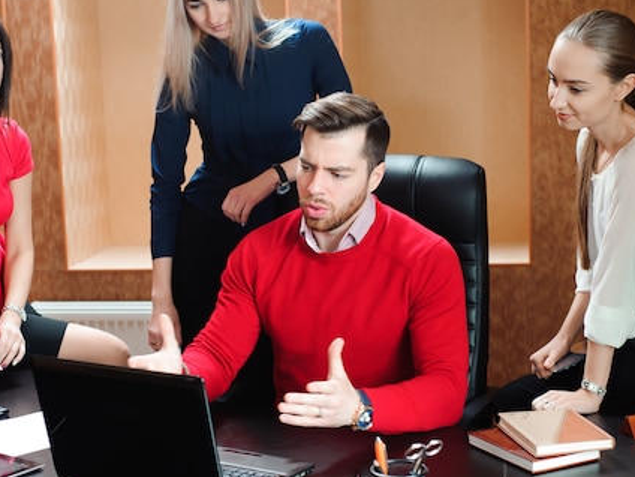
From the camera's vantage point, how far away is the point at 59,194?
410cm

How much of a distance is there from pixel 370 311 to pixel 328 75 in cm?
86

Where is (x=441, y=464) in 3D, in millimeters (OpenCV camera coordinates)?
(198, 361, 1817)

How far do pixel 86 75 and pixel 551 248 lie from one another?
1885mm

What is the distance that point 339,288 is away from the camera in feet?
7.31

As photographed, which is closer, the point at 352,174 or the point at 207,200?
the point at 352,174

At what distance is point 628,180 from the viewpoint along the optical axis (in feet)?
7.27

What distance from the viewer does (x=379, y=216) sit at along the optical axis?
2294mm

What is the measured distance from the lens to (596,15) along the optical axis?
2333mm

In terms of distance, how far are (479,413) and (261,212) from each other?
93 cm

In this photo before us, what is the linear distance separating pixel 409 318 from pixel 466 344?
0.12 m

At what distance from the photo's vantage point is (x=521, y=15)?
3.97 m

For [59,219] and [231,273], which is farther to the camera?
[59,219]

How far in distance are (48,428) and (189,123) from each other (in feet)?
4.31

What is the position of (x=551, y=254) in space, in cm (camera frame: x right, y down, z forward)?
(76, 5, 368)

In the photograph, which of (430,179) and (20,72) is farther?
(20,72)

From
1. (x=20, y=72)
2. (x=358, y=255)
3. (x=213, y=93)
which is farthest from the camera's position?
(x=20, y=72)

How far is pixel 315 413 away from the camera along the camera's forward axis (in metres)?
1.86

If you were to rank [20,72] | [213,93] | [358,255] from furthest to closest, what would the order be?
[20,72], [213,93], [358,255]

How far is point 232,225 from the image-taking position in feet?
9.47

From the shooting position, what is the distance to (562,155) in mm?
3599

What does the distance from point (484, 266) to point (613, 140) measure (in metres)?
0.38

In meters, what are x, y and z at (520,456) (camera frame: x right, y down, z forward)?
(0.32, 0.34, 1.78)
